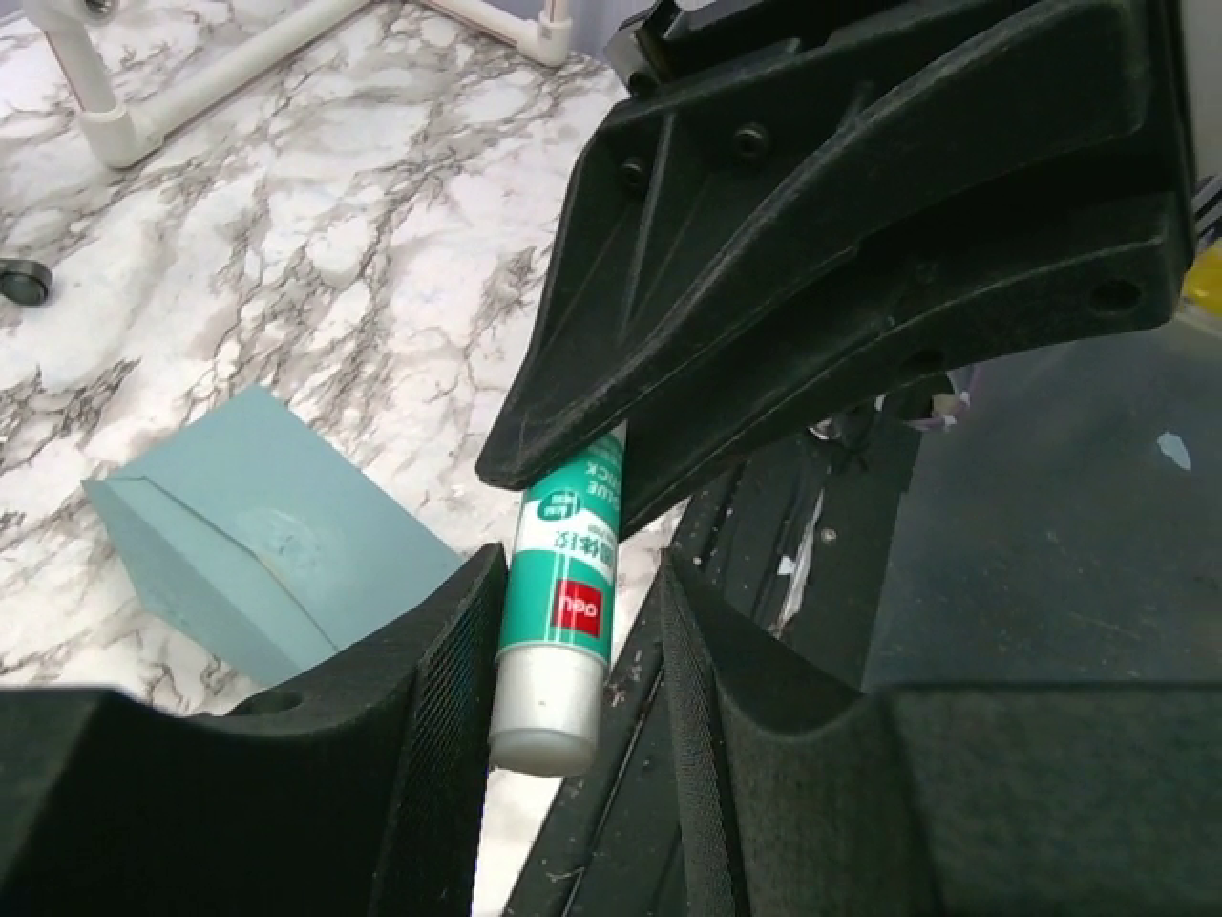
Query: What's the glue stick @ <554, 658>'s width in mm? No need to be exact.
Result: 18 millimetres
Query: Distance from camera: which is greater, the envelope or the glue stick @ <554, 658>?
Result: the envelope
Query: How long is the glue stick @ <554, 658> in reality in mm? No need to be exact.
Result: 56 millimetres
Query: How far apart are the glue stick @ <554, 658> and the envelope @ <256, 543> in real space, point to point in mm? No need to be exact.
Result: 397 millimetres
